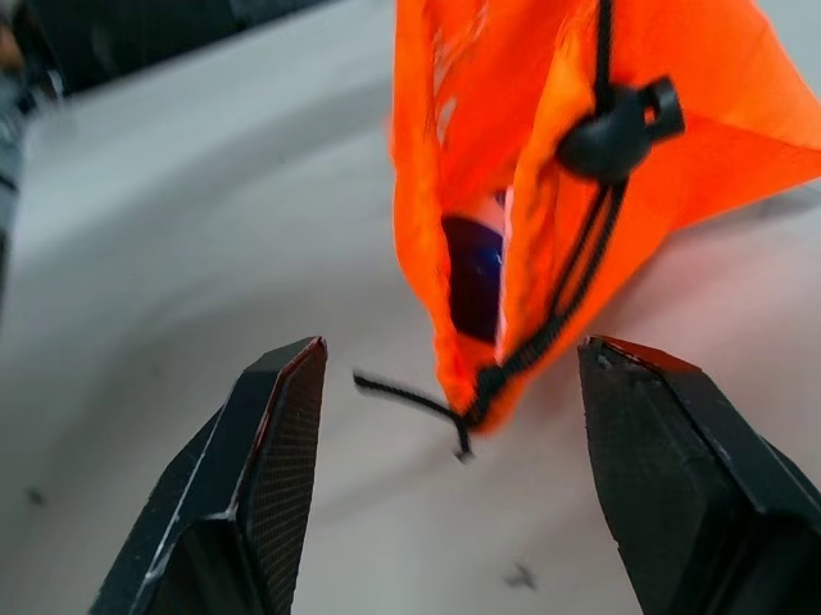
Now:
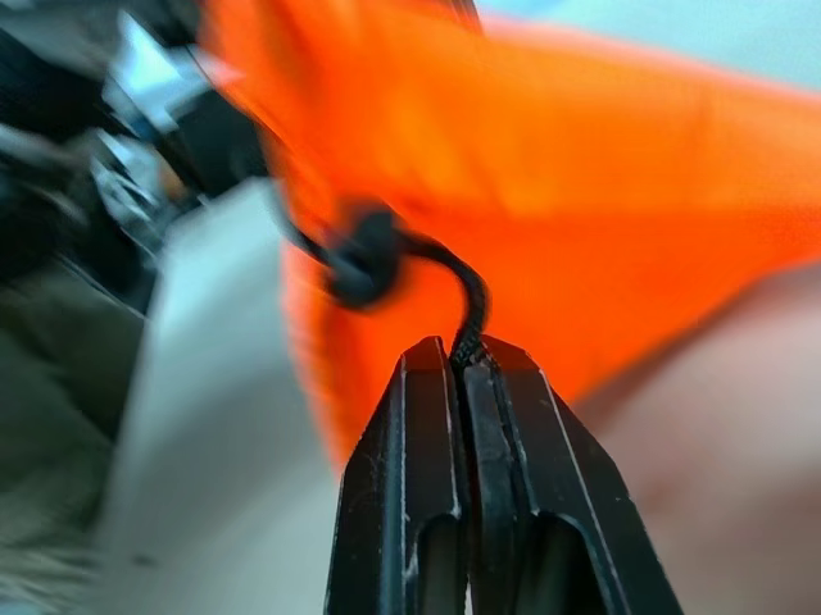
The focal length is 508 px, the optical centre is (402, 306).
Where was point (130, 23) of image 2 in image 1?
out of view
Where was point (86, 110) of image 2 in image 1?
out of view
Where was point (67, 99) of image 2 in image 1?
out of view
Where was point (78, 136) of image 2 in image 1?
out of view
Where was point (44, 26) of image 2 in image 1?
out of view
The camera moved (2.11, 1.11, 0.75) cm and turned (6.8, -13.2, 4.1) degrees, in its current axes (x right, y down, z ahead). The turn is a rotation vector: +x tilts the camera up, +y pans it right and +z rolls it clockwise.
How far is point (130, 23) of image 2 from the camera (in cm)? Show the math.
Match in image 1: out of view, so can't triangulate
Depth by eye ≈ 22.9 cm
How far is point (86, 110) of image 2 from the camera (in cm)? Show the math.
Match in image 1: out of view, so can't triangulate
Depth by eye ≈ 24.2 cm
